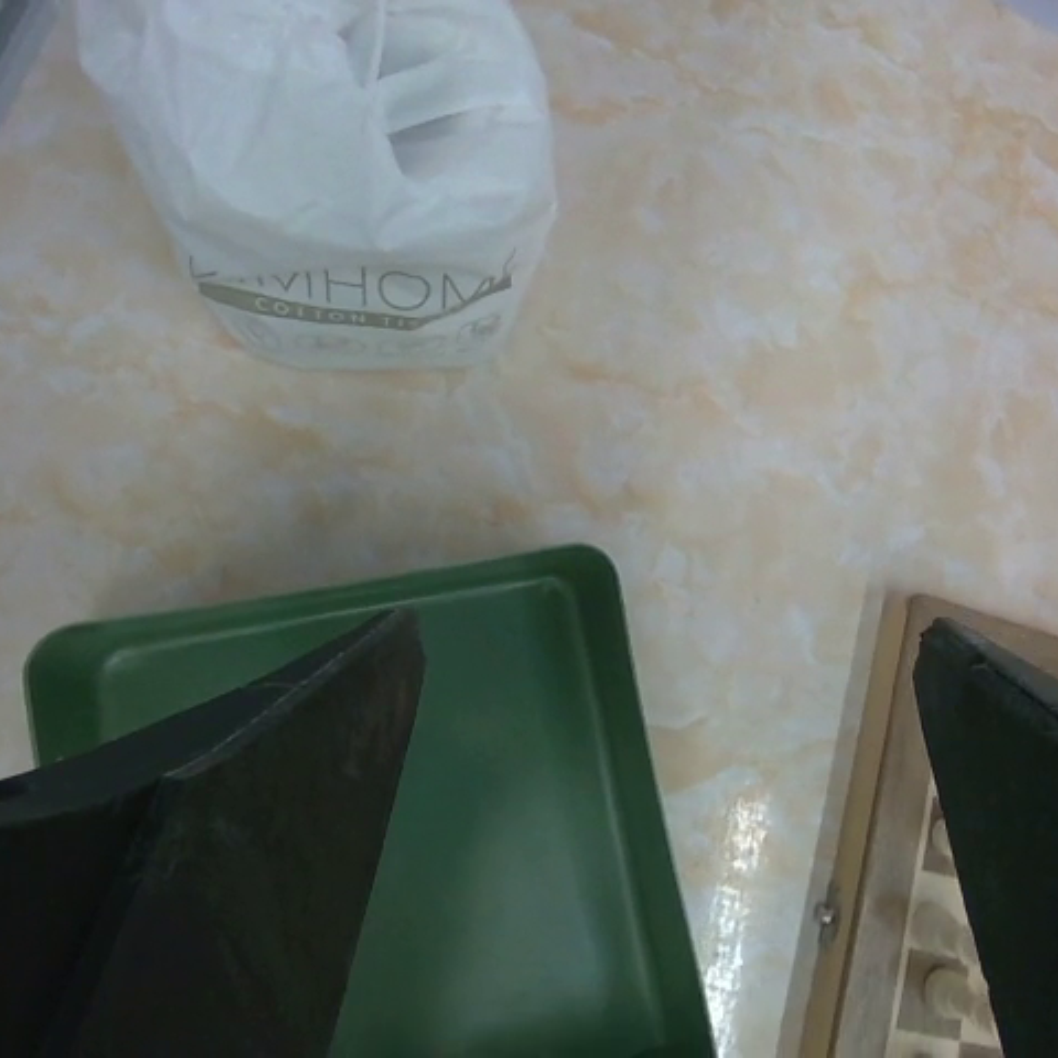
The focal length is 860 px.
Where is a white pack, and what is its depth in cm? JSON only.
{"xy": [344, 155], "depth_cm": 23.0}
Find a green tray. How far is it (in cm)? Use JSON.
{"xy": [525, 931], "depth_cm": 32.5}
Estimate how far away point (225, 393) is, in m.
0.332
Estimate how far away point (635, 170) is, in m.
0.406
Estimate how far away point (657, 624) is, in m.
0.367
